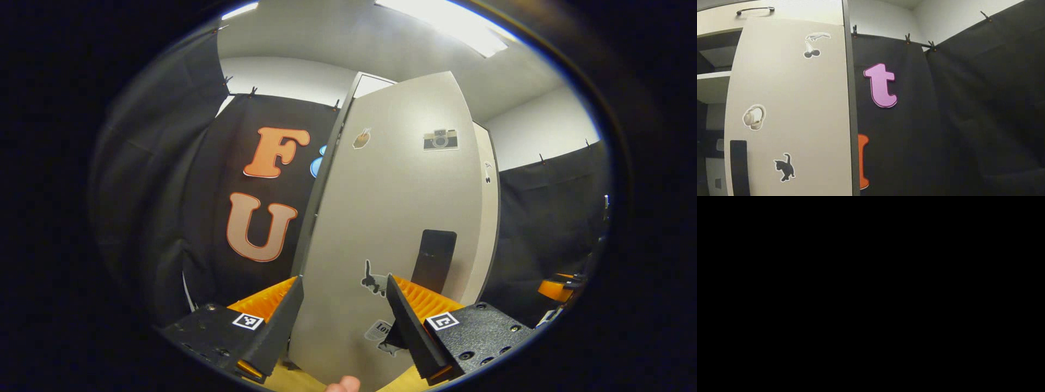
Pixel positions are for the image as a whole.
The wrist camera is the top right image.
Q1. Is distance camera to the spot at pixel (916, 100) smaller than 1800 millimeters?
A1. Yes

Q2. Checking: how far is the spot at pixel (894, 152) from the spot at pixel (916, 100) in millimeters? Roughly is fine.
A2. 434 millimeters

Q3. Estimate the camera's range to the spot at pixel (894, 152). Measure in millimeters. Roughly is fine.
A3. 1105 millimeters

